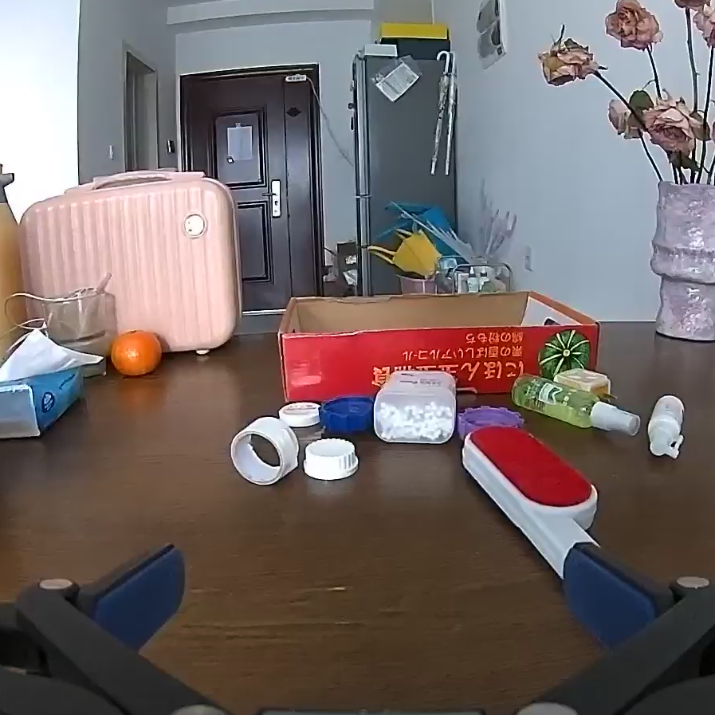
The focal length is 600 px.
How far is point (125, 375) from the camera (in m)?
0.70
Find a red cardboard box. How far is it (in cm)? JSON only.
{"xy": [340, 347], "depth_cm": 56.7}
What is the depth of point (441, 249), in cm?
280.3
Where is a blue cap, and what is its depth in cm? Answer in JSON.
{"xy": [345, 414], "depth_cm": 49.9}
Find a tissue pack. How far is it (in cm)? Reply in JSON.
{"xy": [21, 407], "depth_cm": 50.0}
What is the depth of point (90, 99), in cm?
261.7
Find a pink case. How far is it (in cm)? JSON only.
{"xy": [159, 231], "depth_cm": 71.2}
